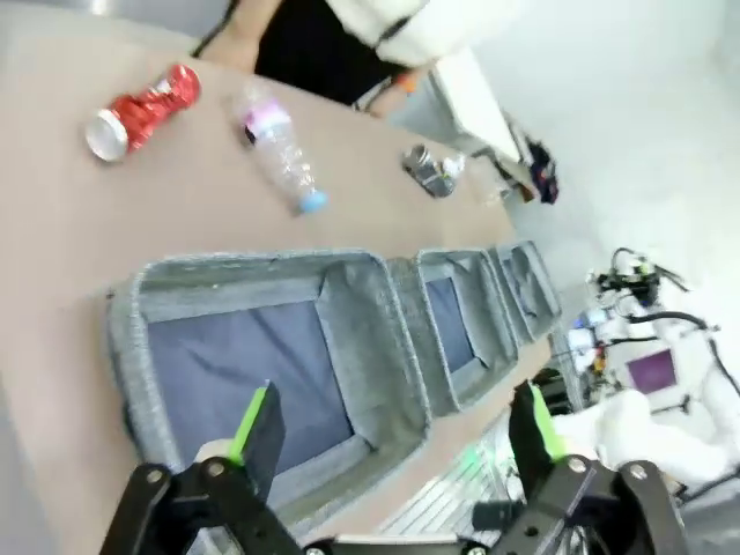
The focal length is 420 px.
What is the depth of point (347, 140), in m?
0.640
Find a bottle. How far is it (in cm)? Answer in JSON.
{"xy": [266, 124], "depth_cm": 43.9}
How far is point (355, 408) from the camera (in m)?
0.461
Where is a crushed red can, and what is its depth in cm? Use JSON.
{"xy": [121, 126], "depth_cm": 28.8}
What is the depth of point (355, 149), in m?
0.652
